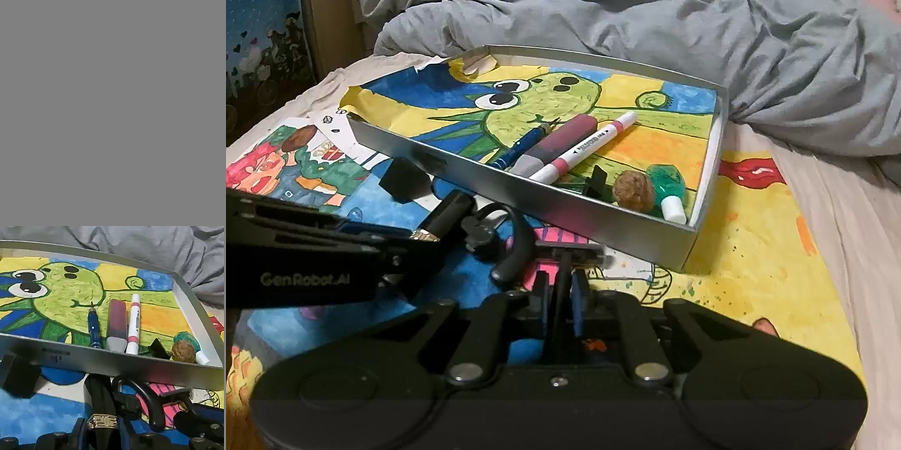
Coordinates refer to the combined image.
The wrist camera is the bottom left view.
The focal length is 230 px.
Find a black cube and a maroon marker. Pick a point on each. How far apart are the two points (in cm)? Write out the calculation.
Black cube: at (17, 375), depth ≈ 17.5 cm
Maroon marker: at (116, 324), depth ≈ 25.2 cm
Difference in the image plane ≈ 10.0 cm
Depth difference = 25.2 - 17.5 = 7.7 cm
Straight-line distance = √(difference in the image plane² + depth difference²) = √(10.0² + 7.7²) = 12.6 cm
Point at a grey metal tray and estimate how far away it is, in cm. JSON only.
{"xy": [71, 358], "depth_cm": 19.5}
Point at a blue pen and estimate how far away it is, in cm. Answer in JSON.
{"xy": [94, 327], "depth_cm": 24.5}
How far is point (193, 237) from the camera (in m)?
0.40
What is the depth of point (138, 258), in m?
0.38
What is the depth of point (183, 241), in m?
0.37
